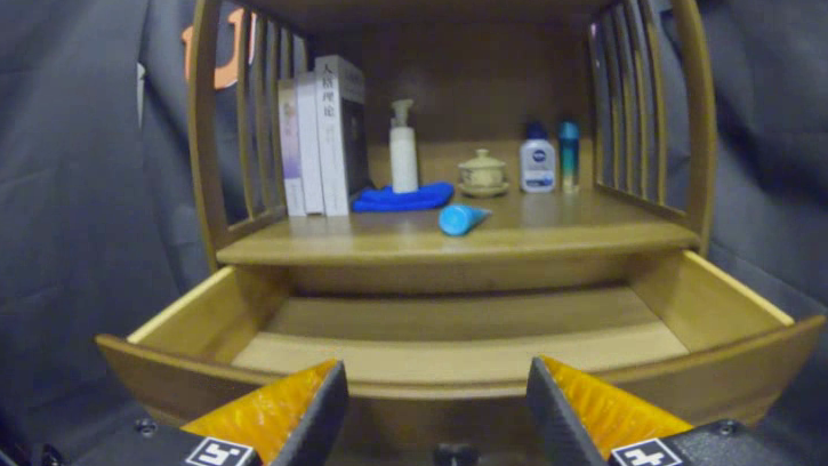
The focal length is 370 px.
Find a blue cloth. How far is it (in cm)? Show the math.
Location: (403, 199)
Edges: (350, 203), (453, 194)
Span in pixels = √((453 − 350)² + (203 − 194)²) = 103 px
True span ≈ 15.8 cm
Depth = focal length × true span / span in pixels = 370 × 15.8 / 103 = 56.8 cm
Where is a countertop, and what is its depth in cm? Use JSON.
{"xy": [572, 235], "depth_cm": 36.5}
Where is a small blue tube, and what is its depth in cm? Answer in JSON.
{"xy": [460, 218], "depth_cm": 39.2}
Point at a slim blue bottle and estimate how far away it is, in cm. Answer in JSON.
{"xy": [569, 153], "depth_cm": 61.6}
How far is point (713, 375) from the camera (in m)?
0.144
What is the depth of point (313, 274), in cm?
47.6
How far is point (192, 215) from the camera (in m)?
0.943
